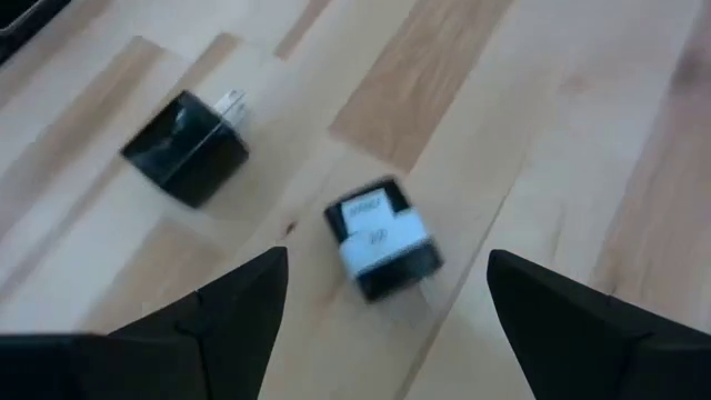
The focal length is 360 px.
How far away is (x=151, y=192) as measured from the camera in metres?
0.175

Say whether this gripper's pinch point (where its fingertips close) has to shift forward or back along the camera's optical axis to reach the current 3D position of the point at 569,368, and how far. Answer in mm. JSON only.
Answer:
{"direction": "back", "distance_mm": 37}

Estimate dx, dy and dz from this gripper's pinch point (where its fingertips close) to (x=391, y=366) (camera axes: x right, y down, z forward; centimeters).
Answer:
(0.4, 4.7, 3.3)

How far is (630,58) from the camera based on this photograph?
0.594 feet

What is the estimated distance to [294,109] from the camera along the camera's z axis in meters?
0.185

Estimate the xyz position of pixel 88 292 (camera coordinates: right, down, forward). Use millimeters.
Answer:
(-121, 41, 161)

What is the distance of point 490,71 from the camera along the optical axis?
184mm

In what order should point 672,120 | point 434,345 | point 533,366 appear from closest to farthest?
point 533,366, point 434,345, point 672,120

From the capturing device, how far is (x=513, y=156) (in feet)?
0.551

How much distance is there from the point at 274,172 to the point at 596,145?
5.98 inches

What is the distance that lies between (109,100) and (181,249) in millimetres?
99

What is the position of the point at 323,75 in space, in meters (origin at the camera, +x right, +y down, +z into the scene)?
(-0.017, -0.067, 0.191)

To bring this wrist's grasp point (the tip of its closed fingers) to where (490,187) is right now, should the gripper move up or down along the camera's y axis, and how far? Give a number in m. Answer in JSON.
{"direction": "up", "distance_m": 0.025}

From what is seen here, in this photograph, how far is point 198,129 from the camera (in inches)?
5.86

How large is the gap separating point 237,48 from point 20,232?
0.466ft

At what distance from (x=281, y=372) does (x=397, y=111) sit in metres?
0.130

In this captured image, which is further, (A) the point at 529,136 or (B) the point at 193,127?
(A) the point at 529,136

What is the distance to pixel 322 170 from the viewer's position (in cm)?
17.3

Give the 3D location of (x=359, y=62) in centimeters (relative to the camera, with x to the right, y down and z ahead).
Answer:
(0.2, -7.4, 19.2)

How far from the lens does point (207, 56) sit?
20.1cm

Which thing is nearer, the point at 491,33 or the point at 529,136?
the point at 529,136

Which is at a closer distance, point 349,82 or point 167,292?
point 167,292

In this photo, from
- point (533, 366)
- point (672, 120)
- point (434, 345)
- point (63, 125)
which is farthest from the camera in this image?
point (63, 125)

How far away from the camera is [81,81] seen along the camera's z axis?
201 mm

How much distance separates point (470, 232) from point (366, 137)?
0.219 ft

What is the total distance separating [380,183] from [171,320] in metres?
0.088

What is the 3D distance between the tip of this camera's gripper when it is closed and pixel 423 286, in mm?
49
